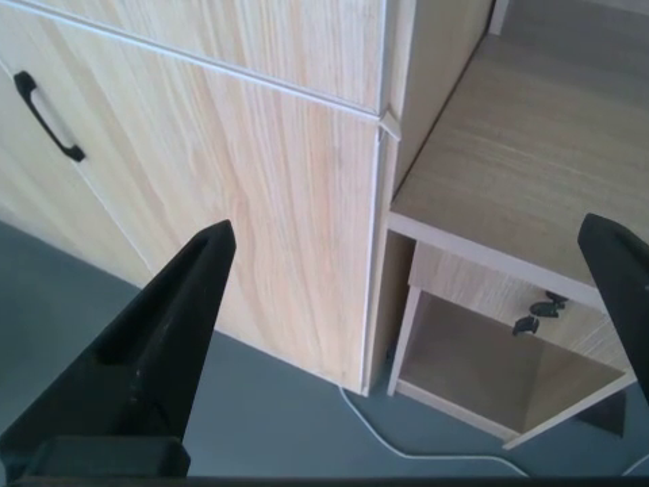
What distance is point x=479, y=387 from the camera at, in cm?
about 81.7 centimeters

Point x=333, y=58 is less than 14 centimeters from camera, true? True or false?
false

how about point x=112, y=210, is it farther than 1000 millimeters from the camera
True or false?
false

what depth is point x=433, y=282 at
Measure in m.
about 0.459 meters

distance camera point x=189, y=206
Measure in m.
about 0.528 meters

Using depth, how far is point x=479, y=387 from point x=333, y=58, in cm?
about 72.1 centimeters

